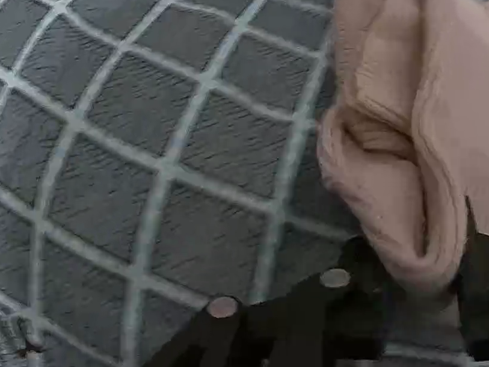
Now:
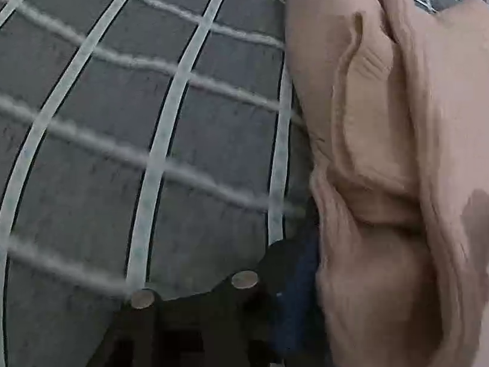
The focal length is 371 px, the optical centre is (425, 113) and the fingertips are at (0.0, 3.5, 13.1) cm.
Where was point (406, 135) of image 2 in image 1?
[411, 83]
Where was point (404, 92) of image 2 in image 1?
[419, 51]
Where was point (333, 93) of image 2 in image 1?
[356, 46]
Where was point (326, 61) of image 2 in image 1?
[358, 23]
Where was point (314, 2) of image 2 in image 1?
out of view
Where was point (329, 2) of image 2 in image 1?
out of view
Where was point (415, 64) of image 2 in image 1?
[430, 29]
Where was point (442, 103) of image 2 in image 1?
[446, 60]
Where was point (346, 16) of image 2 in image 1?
out of view
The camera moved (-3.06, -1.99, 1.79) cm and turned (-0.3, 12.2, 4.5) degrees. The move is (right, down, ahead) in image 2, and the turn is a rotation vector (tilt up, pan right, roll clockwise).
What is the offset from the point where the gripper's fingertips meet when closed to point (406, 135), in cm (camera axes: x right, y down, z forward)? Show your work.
In image 1: (411, 83)
Lens distortion: small
Corrected for the turn = (411, 83) rotated by (0.3, -12.2, -4.5) degrees = (328, 84)
Disparity in x = 328 - 406 = -78 px
Pixels from centre = 328 - 425 = -97 px
Depth = (focal length · move right - pixels from centre · move ahead) / disparity = (371 · (-3.06) - (-97) · 1.79) / (-78) = (-1135.26 - (-173.63)) / (-78) = -961.63 / (-78) = 12.3 cm
Right of the camera = (x - centre x) · depth / focal length = (406 - 425) · 12.3 / 371 = -0.6 cm
Down from the camera = (y - centre y) · depth / focal length = (135 - 113) · 12.3 / 371 = 0.7 cm
From the fingertips = (right, down, depth) - fingertips = (-0.6, 0.7, 12.3) - (0.0, 3.5, 13.1) = (-0.6, -2.8, -0.8) cm
Between the fingers? no
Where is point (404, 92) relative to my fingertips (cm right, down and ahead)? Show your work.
In image 1: (419, 51)
Lens distortion: small
Corrected for the turn = (419, 51) rotated by (0.3, -12.2, -4.5) degrees = (333, 51)
Disparity in x = 333 - 404 = -71 px
Pixels from centre = 333 - 425 = -92 px
Depth = (focal length · move right - pixels from centre · move ahead) / disparity = (371 · (-3.06) - (-92) · 1.79) / (-71) = (-1135.26 - (-164.68)) / (-71) = -970.58 / (-71) = 13.7 cm
Right of the camera = (x - centre x) · depth / focal length = (404 - 425) · 13.7 / 371 = -0.8 cm
Down from the camera = (y - centre y) · depth / focal length = (92 - 113) · 13.7 / 371 = -0.8 cm
From the fingertips = (right, down, depth) - fingertips = (-0.8, -0.8, 13.7) - (0.0, 3.5, 13.1) = (-0.8, -4.3, 0.6) cm
Between the fingers? no
